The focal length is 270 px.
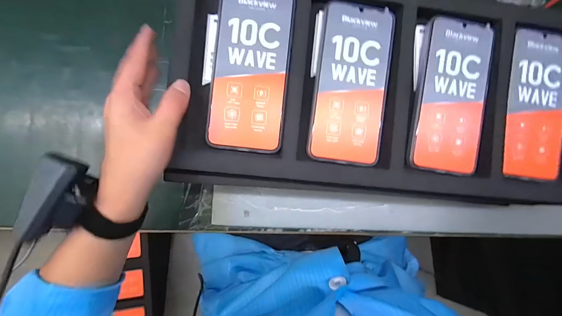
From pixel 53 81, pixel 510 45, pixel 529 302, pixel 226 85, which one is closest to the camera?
pixel 226 85

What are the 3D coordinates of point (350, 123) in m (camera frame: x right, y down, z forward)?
(0.076, -0.037, 0.295)

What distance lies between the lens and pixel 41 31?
14.59 inches

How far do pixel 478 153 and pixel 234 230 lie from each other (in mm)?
331

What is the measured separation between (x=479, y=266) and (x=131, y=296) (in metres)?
1.068

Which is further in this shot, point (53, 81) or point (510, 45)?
point (53, 81)

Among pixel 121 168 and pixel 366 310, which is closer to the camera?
pixel 121 168

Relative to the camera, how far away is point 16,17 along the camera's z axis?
36.3 cm

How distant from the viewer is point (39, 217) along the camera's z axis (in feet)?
0.701

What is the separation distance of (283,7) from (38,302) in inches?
14.01

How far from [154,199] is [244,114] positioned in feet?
0.622

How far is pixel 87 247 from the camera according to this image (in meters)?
0.236

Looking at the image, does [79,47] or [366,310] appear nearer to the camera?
[366,310]

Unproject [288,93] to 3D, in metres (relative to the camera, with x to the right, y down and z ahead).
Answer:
(0.008, -0.068, 0.284)

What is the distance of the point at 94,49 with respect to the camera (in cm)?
38.8

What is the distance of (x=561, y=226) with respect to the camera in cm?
50.4

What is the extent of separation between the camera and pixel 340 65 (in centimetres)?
29.5

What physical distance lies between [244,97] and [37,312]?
0.856ft

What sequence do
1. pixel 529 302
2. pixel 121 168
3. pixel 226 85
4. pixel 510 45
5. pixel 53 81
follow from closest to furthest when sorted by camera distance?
pixel 121 168
pixel 226 85
pixel 510 45
pixel 53 81
pixel 529 302

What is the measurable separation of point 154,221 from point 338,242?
1.049ft

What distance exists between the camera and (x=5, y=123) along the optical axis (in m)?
0.374

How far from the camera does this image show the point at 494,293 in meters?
0.828

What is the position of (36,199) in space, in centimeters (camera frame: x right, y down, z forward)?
(-19.4, 3.3, 21.4)
